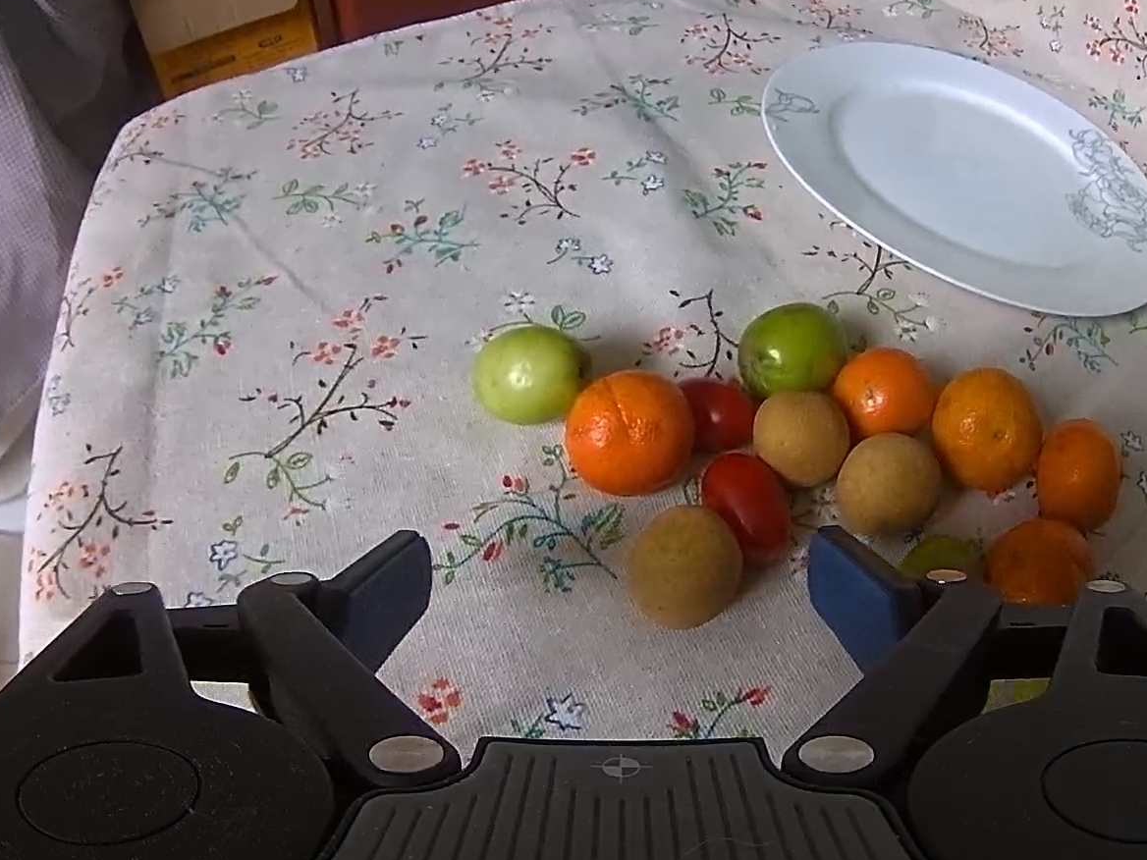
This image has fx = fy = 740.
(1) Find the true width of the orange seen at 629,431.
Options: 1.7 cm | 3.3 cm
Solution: 3.3 cm
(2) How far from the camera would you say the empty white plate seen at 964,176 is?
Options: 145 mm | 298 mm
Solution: 298 mm
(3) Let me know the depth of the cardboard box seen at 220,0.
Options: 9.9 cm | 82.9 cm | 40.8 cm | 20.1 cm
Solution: 40.8 cm
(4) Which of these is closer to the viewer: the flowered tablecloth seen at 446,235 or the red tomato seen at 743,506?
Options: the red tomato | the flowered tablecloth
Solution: the red tomato
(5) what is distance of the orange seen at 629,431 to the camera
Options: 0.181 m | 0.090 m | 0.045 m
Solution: 0.181 m
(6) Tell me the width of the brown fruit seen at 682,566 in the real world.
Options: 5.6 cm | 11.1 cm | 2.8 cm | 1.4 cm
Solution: 2.8 cm
